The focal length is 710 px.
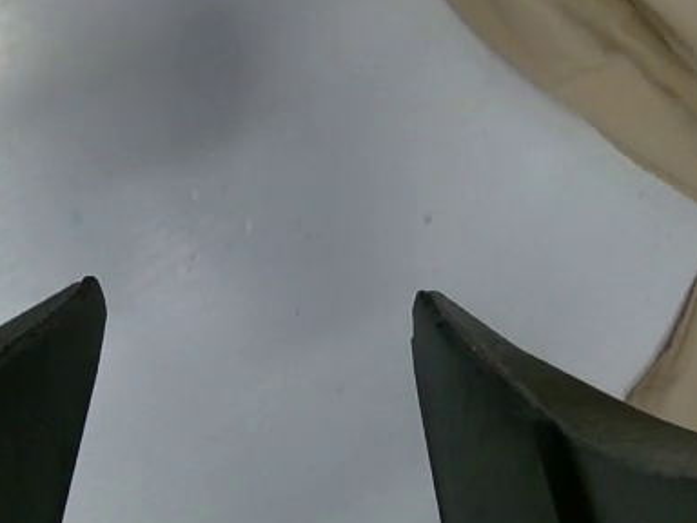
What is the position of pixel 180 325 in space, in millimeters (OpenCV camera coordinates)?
(-61, 23, 253)

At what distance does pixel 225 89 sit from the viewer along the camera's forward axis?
0.768 feet

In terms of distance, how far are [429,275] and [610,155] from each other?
0.091 metres

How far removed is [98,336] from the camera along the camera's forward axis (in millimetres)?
147

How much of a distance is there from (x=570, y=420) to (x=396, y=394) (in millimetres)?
217

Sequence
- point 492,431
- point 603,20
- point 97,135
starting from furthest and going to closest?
point 603,20, point 97,135, point 492,431

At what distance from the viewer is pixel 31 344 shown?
0.345 feet

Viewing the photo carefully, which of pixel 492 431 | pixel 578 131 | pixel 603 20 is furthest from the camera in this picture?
pixel 578 131

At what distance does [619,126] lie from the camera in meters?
0.289

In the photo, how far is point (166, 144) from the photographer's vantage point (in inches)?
9.14

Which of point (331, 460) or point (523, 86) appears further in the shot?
point (331, 460)

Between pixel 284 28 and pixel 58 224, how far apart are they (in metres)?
0.100

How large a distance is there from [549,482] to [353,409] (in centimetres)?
21.8

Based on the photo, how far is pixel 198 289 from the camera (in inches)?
9.91

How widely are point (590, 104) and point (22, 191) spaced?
0.213 meters

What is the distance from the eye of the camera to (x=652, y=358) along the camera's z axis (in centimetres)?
34.4

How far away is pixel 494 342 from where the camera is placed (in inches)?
4.48

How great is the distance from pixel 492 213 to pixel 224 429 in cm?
13.5

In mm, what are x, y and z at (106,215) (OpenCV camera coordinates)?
(-81, -15, 232)

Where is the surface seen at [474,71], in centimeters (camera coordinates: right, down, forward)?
(4.7, -7.1, 26.6)

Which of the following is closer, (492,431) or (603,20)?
(492,431)

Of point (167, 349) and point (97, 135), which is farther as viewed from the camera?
point (167, 349)

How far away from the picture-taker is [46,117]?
0.707ft
